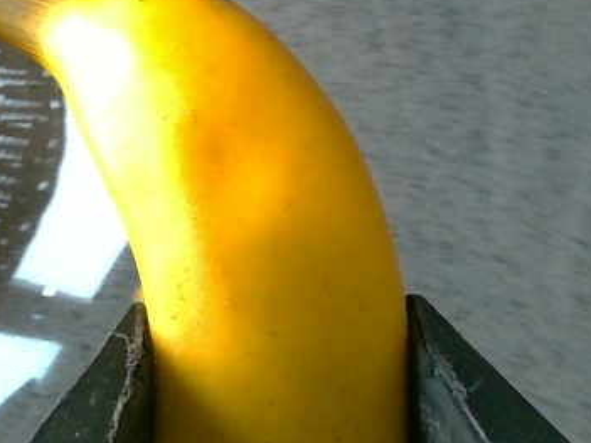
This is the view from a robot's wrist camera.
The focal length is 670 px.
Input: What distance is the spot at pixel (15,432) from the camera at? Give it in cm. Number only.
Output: 26
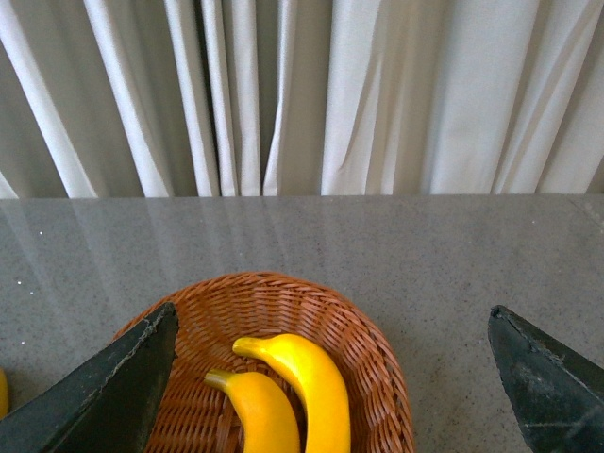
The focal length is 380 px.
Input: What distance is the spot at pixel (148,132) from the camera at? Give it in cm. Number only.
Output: 60
